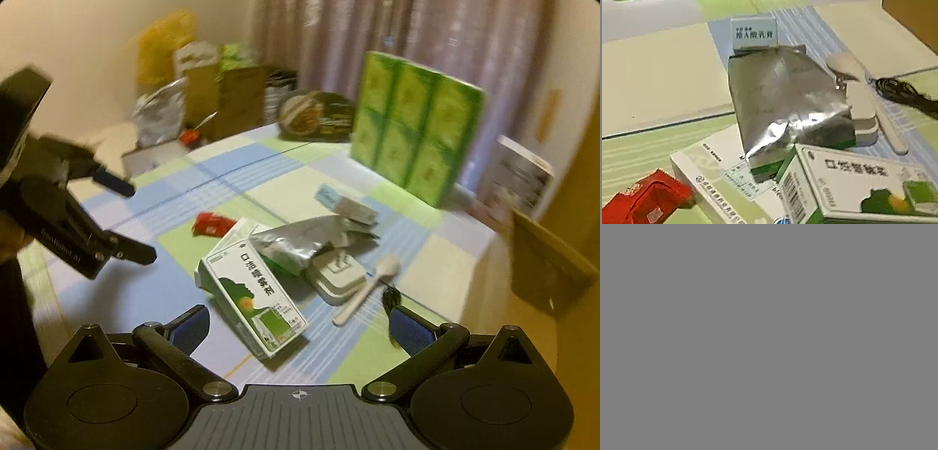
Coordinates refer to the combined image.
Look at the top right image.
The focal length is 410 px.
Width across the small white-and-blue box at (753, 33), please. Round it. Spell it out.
Four centimetres
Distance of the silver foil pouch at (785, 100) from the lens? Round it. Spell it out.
Thirty centimetres
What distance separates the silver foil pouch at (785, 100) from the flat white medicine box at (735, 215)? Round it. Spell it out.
Nine centimetres
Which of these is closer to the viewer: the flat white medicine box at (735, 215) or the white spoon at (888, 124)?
The flat white medicine box
